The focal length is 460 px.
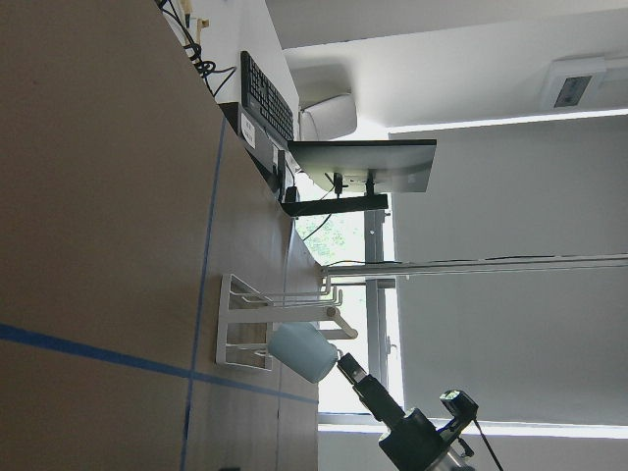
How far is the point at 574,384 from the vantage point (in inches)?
90.79

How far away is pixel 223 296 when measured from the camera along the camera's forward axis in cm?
68.2

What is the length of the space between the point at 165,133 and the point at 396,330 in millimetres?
2321

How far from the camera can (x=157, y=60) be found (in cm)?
53.6

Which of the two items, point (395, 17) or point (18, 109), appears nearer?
point (18, 109)

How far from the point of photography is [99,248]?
1.387 feet

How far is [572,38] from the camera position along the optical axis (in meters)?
2.16

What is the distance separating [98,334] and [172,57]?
350mm

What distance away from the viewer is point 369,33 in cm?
216.3

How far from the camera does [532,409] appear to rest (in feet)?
7.57

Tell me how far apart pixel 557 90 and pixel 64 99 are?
2.59 meters

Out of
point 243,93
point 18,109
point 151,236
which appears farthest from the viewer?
point 243,93

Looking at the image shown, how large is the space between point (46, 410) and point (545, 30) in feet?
8.00

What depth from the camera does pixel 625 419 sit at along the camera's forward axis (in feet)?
7.27

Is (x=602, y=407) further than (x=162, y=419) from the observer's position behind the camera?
Yes

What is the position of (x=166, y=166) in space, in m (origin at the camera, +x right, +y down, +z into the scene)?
(-0.177, -0.086, 0.546)

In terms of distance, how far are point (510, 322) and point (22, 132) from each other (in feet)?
8.24

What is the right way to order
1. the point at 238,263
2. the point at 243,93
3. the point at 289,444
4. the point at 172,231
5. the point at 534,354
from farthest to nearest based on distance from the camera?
1. the point at 534,354
2. the point at 243,93
3. the point at 289,444
4. the point at 238,263
5. the point at 172,231

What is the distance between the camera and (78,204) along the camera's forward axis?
396 millimetres

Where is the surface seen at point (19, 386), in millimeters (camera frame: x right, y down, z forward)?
(-213, 107, 328)

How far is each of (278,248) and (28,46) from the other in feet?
2.22

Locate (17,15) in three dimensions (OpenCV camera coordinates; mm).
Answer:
(-223, -167, 340)

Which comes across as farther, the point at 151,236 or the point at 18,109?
the point at 151,236
